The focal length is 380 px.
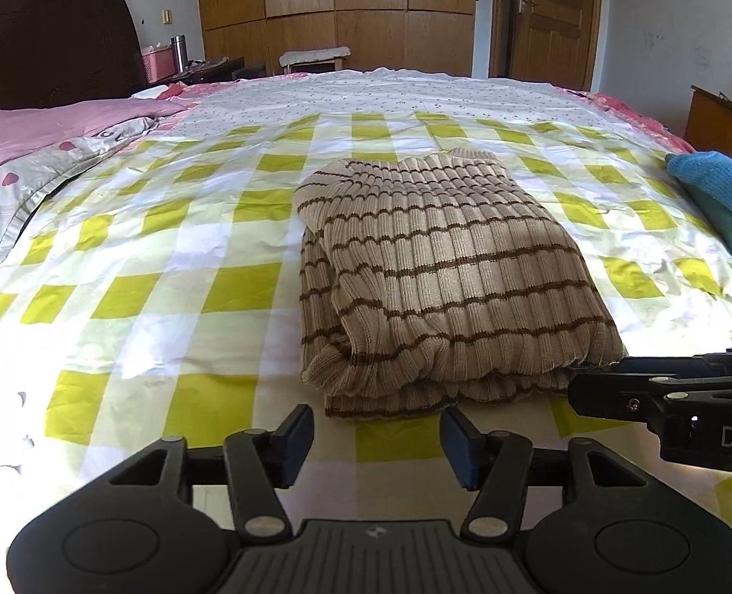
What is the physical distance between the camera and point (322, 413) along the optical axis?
199 mm

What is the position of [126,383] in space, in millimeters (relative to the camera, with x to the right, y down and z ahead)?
(-160, 54, 212)

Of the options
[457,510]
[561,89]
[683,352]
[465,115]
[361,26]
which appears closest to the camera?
[457,510]

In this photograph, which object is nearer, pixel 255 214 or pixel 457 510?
pixel 457 510

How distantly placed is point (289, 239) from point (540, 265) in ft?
0.678

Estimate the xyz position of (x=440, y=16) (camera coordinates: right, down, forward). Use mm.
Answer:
(428, -1718, 1812)

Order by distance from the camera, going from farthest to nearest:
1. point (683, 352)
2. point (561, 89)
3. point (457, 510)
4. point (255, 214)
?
1. point (561, 89)
2. point (255, 214)
3. point (683, 352)
4. point (457, 510)

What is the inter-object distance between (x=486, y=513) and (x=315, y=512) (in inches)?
4.87

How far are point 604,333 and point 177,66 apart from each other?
1.795 meters

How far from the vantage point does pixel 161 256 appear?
31.9 centimetres

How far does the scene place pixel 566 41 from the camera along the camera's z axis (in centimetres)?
215.9

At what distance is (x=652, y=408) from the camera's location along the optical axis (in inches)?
3.77

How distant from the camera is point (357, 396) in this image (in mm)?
184

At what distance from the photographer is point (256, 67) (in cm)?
151.7

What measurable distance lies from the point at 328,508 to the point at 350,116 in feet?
2.074

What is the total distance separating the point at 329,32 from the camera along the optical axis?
1.883 metres

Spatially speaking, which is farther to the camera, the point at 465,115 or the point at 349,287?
the point at 465,115

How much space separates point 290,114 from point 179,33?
67.65 inches

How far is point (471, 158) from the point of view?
0.375 m

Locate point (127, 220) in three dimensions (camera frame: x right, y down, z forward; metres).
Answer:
(-0.268, -0.091, 0.363)

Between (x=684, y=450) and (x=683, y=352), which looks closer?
(x=684, y=450)

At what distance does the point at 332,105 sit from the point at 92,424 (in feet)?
2.443

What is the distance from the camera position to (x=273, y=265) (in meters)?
0.299
